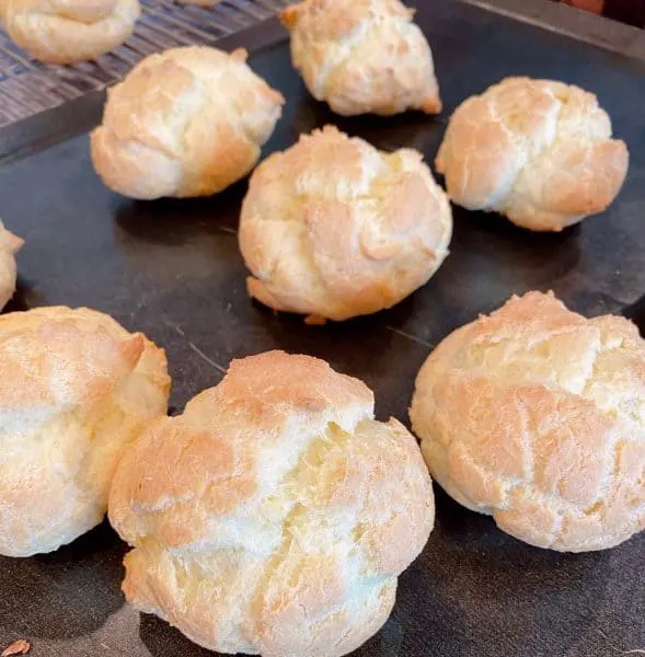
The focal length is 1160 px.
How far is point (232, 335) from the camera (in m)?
0.335
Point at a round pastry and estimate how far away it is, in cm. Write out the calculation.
Location: (272, 511)
Edge pixels: (127, 566), (421, 457)
Size in the image = √((421 − 127)² + (566 − 457)²) = 314 px
Real size ≈ 6.7 cm
Depth = focal length × real size / size in the image = 1160 × 6.7 / 314 = 24.8 cm
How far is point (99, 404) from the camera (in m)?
0.272
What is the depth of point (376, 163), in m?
0.329
